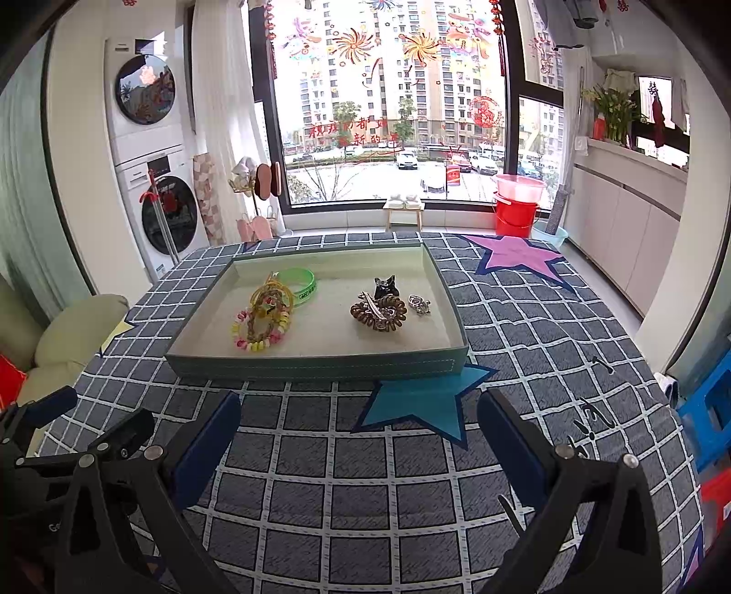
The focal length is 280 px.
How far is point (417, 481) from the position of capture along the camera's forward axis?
0.543 ft

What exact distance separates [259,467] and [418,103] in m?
2.132

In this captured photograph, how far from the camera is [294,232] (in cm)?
211.4

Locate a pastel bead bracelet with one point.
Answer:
(261, 344)

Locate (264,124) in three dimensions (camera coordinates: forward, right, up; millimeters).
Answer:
(1654, -689, 1377)

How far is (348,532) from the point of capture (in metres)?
0.139

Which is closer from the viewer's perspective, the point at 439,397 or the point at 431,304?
the point at 439,397

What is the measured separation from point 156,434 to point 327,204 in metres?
2.054

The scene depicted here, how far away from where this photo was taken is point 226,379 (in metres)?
0.247

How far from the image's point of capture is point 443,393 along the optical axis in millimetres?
224

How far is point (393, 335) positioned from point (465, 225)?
195.3 centimetres

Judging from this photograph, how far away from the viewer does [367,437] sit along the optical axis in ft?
0.651

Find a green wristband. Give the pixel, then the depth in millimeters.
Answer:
(300, 283), 365 millimeters

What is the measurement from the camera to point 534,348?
9.87 inches

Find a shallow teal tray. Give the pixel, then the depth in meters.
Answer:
(315,365), 0.228 meters

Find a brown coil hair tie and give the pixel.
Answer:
(379, 313)

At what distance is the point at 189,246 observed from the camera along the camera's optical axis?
158.0 centimetres

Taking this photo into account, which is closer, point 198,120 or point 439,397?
point 439,397

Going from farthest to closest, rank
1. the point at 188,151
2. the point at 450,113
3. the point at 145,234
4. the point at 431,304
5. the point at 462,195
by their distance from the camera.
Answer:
1. the point at 462,195
2. the point at 450,113
3. the point at 188,151
4. the point at 145,234
5. the point at 431,304

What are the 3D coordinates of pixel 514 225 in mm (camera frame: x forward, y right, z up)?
(1618, 1055, 582)

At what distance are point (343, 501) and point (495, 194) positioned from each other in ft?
6.579
